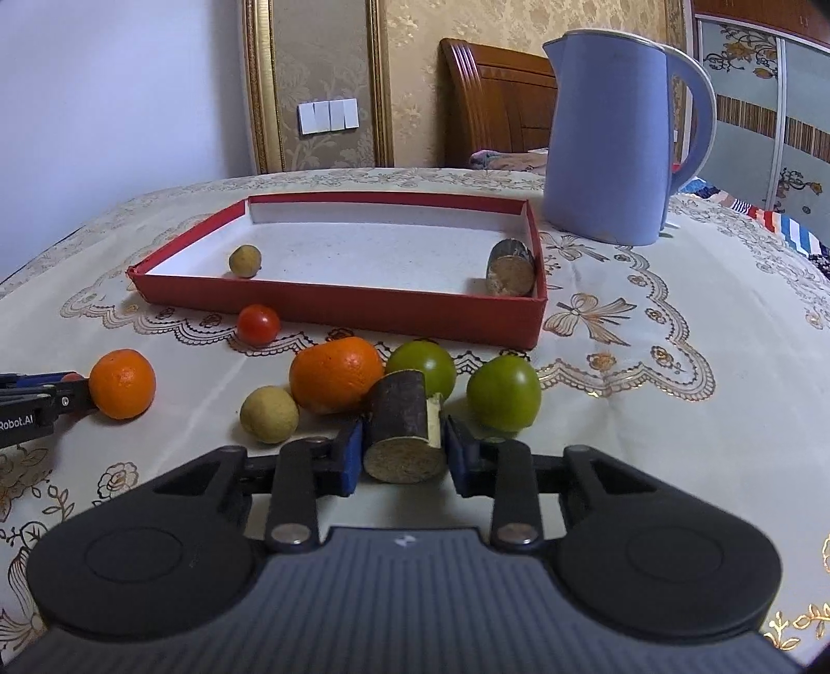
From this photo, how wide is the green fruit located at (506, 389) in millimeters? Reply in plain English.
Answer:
To grasp the green fruit located at (506, 389), the gripper must open about 33mm.
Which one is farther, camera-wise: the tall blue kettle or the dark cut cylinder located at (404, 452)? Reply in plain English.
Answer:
Between the dark cut cylinder located at (404, 452) and the tall blue kettle, the one that lies farther from the camera is the tall blue kettle.
